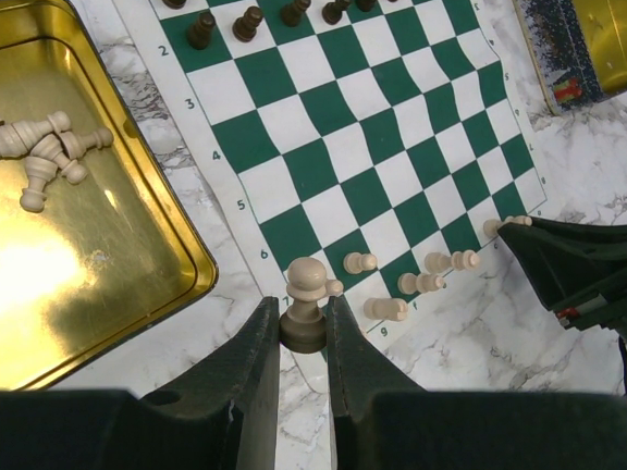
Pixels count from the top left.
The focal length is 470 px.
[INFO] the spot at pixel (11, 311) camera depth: 25.5 centimetres
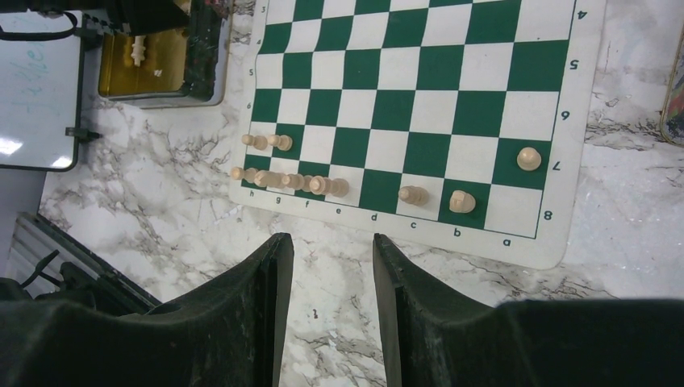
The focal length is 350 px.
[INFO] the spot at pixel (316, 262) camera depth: 34.8 centimetres
